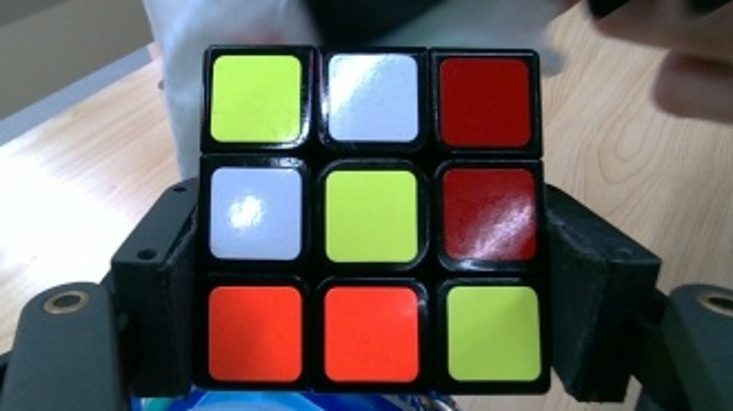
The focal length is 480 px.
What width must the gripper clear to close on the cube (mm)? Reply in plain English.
It's about 59 mm across.
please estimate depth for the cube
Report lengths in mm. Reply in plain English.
The camera is 82 mm from the cube.
